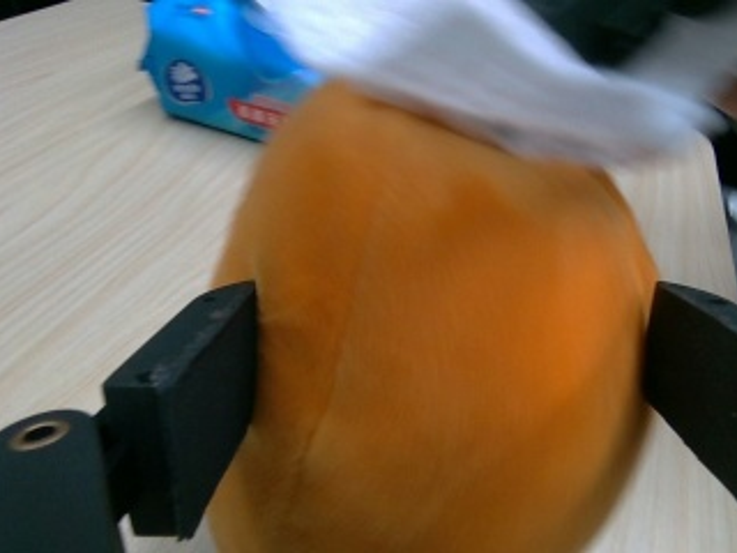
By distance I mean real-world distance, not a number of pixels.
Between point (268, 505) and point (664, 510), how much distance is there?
152mm

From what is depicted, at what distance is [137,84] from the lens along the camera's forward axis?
386 mm

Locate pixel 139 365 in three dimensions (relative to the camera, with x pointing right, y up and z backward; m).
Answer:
(-0.030, -0.012, -0.069)

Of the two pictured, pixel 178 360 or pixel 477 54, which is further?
pixel 477 54

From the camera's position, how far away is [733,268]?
0.26 meters

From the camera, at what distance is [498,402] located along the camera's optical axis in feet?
0.25

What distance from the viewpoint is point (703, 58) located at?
96mm

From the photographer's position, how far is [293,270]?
3.46 inches

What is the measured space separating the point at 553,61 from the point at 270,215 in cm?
5.9

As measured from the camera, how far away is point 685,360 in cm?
8.3

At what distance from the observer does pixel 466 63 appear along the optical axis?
0.308 ft

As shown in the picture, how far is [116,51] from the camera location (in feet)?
1.40

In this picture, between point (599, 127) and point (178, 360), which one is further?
point (599, 127)

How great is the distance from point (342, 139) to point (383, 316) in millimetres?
30

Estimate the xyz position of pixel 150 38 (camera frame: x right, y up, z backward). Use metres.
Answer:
(-0.132, 0.146, -0.316)

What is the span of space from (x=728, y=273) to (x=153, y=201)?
1.058ft

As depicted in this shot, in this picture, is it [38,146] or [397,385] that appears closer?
[397,385]
